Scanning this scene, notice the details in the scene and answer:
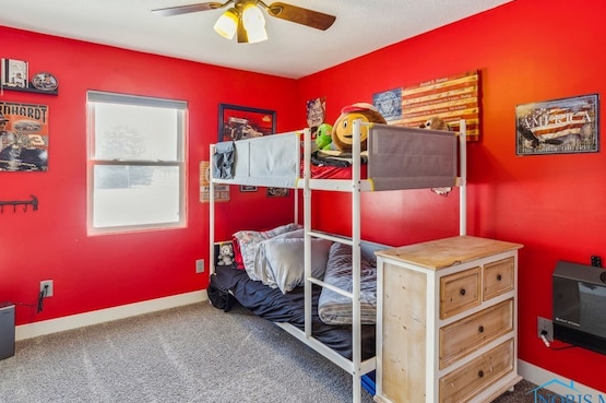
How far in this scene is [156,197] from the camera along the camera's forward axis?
3371 millimetres

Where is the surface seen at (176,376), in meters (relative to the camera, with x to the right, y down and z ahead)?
(-0.82, 1.13, 2.30)

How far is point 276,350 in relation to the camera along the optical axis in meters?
2.64

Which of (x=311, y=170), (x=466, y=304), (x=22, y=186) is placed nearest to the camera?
(x=466, y=304)

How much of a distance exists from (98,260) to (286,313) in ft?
5.83

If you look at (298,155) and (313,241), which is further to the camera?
(313,241)

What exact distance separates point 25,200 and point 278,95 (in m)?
2.59

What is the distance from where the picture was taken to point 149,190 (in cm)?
333

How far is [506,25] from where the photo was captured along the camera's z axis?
7.52ft

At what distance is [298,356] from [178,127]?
237cm

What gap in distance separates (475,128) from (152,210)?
2.83 meters

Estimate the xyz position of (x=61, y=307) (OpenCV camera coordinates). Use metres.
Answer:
(-1.99, 0.87, 2.90)

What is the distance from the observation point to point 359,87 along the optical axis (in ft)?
11.0

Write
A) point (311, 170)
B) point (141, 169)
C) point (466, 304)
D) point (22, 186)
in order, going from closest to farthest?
1. point (466, 304)
2. point (311, 170)
3. point (22, 186)
4. point (141, 169)

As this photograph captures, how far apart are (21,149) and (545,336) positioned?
3.84 m

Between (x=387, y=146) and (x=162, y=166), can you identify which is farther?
(x=162, y=166)

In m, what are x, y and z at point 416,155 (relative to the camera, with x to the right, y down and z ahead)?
(0.67, -0.27, 2.09)

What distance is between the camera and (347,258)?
8.66 feet

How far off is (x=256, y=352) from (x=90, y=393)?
1.05 meters

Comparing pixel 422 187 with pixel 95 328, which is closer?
pixel 422 187

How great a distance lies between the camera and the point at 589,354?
202 centimetres

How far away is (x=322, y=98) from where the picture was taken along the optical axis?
12.5 ft

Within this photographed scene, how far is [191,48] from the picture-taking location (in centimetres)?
310
